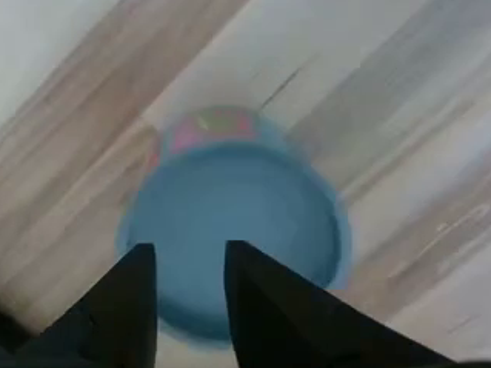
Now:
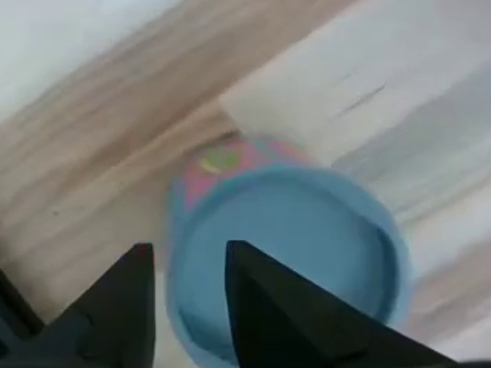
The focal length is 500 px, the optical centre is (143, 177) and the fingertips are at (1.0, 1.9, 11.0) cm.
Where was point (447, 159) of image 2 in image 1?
[383, 123]
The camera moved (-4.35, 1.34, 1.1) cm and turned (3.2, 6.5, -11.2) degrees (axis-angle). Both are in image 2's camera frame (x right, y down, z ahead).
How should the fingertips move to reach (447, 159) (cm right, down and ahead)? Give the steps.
In image 1: (383, 123)
Lens distortion: small
Corrected for the turn = (383, 123) rotated by (-3.2, -6.5, 11.2) degrees = (319, 193)
Shift in x = 319 - 447 = -128 px
Pixels from centre = 319 - 143 = 176 px
Depth = (focal length × move right - pixels from centre × move ahead) / shift = (500 × (-4.35) - 176 × 1.1) / (-128) = (-2175 - 193.6) / (-128) = -2368.6 / (-128) = 18.5 cm
Right of the camera ≈ 11.4 cm
Down from the camera ≈ -0.7 cm
Offset = (right, down, depth) - fingertips = (11.4, -0.7, 18.5) - (1.0, 1.9, 11.0) = (10.4, -2.6, 7.5) cm
Between the fingers? no
